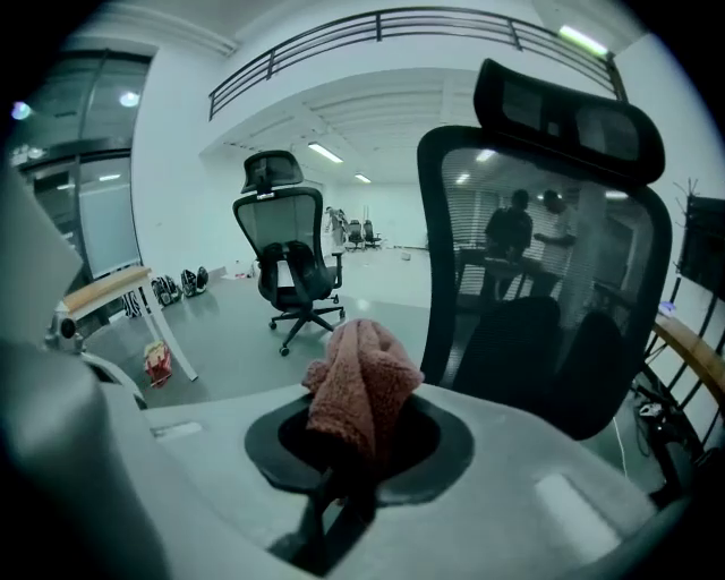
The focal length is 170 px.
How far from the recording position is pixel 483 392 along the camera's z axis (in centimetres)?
20.4

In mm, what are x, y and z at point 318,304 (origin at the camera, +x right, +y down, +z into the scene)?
(-415, 93, 1514)

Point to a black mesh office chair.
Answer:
(542,283)

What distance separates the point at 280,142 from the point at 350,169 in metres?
2.249

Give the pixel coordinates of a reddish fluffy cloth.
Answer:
(360, 390)

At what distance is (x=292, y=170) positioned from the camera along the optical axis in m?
0.659

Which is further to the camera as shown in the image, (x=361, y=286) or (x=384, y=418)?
(x=361, y=286)

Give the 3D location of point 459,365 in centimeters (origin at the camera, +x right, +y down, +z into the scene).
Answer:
(13.0, 9.8, 20.9)

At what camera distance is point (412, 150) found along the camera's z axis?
9.863ft

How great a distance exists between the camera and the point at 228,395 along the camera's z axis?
2.378ft

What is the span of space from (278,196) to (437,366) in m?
0.883

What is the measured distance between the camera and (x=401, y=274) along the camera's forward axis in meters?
3.353

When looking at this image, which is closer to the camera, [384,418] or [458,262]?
[384,418]

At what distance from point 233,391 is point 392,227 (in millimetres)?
6111

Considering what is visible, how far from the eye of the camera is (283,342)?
1075 millimetres

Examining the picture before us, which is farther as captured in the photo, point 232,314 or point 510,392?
point 232,314

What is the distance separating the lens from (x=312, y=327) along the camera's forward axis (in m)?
1.395

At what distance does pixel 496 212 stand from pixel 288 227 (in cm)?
89.8

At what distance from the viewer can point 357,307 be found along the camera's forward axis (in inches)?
68.72
